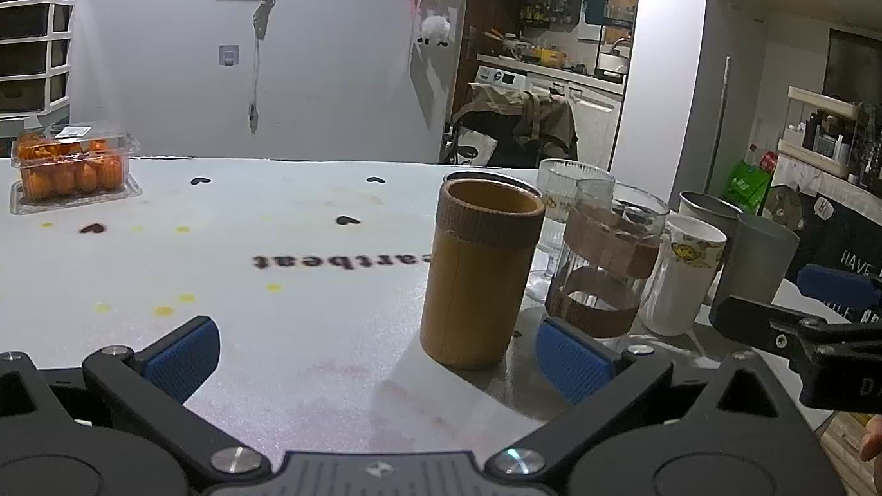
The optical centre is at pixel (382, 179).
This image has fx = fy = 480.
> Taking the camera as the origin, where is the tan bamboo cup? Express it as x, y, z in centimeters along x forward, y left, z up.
(29.7, -6.3, -4.1)
